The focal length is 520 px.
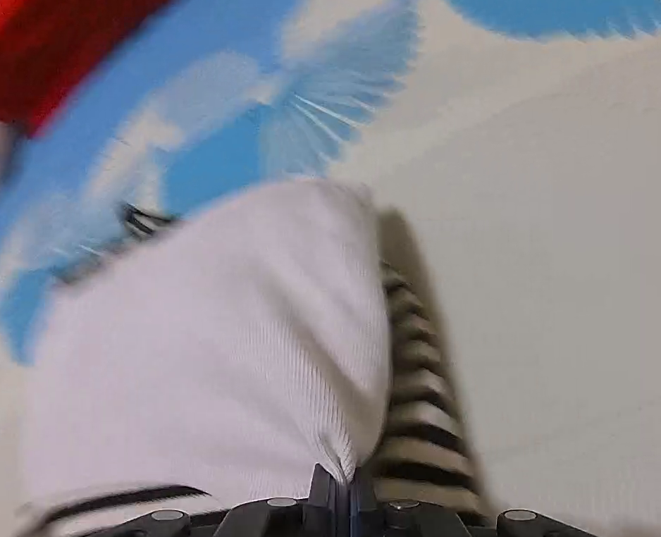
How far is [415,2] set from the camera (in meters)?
0.391

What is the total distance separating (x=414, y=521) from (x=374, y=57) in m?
0.362

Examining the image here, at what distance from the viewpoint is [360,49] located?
0.399 meters

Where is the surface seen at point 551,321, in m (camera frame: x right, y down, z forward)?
(0.096, 0.021, 0.215)

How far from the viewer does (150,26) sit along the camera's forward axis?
808 millimetres

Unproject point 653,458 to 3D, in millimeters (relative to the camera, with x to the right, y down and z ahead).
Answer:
(124, 68, 163)

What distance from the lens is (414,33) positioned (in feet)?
1.217

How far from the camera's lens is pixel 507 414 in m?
0.207

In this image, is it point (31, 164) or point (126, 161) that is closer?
point (126, 161)

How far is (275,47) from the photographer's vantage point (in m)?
0.485

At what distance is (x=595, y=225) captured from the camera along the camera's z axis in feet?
0.731

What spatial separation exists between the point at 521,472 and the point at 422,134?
206 mm

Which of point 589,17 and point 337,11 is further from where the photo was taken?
point 337,11

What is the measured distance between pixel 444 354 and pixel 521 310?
4.2 cm

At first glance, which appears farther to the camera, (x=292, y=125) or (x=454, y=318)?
(x=292, y=125)

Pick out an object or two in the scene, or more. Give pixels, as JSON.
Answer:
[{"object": "white garment", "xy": [223, 347]}]

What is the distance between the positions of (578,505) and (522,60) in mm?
257

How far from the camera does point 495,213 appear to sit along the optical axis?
0.258 meters
